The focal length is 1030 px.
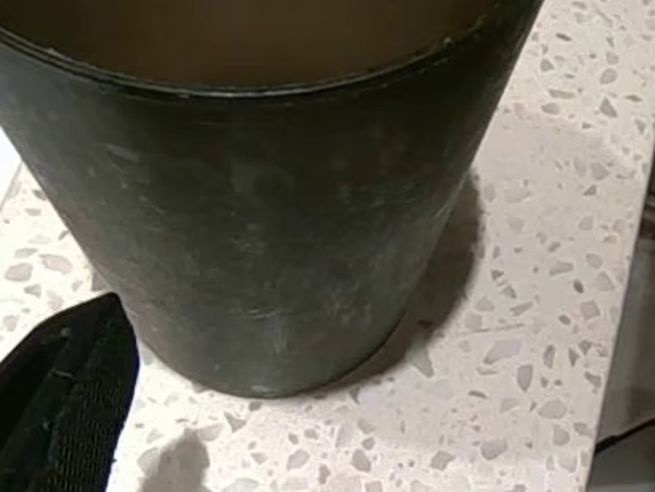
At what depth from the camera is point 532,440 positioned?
19.8 cm

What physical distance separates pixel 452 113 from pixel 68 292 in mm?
116

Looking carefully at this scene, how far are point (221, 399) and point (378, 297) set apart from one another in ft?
0.16

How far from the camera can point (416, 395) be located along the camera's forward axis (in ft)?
0.67

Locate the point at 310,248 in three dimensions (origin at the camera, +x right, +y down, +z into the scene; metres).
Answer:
(-0.002, 0.001, 0.141)

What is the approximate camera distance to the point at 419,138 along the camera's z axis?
0.12 metres

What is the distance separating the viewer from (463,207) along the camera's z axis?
0.22 metres

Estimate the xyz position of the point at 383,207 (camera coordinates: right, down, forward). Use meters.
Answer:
(0.008, -0.005, 0.138)

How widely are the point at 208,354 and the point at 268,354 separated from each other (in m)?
0.01

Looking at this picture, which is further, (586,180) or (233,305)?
(586,180)

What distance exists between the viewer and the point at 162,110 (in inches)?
4.25

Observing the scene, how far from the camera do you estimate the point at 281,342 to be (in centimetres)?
17.5

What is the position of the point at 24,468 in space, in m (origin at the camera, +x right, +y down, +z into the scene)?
(-0.030, 0.022, 0.102)

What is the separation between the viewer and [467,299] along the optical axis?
21.2cm

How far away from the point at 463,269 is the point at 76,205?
95mm

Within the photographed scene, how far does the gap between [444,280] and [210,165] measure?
0.335 ft

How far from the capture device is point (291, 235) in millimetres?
137

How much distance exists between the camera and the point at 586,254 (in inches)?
8.51

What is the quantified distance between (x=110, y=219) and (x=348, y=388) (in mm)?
79
